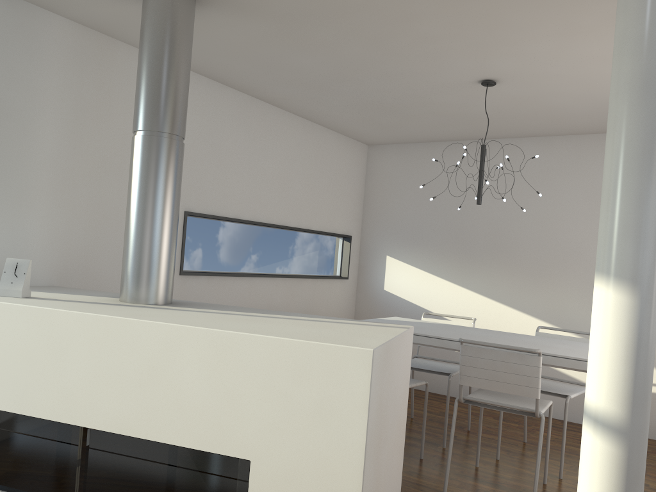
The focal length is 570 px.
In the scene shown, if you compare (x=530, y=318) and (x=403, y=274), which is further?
(x=403, y=274)

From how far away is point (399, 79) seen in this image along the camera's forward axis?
3.40 meters

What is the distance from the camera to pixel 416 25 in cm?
262

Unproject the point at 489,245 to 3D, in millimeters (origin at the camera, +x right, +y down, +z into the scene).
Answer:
(1342, -127, 4730)

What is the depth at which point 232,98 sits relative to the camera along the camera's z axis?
153 inches

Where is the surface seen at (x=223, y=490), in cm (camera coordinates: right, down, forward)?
(-33, 72, 178)

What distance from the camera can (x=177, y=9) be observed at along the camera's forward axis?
238cm

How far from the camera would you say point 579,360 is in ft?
8.64

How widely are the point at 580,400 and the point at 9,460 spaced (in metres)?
3.80

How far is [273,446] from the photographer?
1731mm

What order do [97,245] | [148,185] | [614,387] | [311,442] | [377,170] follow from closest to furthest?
[614,387] < [311,442] < [148,185] < [97,245] < [377,170]

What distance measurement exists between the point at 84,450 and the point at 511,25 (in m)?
2.45

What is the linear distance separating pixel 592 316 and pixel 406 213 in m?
3.76

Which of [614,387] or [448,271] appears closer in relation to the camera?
[614,387]

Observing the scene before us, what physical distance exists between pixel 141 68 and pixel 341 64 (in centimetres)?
124

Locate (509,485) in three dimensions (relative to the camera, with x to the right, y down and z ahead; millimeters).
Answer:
(939, 1161, 2937)

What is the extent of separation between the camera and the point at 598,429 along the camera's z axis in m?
1.39

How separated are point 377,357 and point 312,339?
0.21 meters

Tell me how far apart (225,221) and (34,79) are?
5.09 ft

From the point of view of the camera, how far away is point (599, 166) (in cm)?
429

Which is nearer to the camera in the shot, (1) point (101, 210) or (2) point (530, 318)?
(1) point (101, 210)

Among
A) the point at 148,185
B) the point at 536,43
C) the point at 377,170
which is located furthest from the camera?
the point at 377,170

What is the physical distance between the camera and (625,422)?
53.5 inches
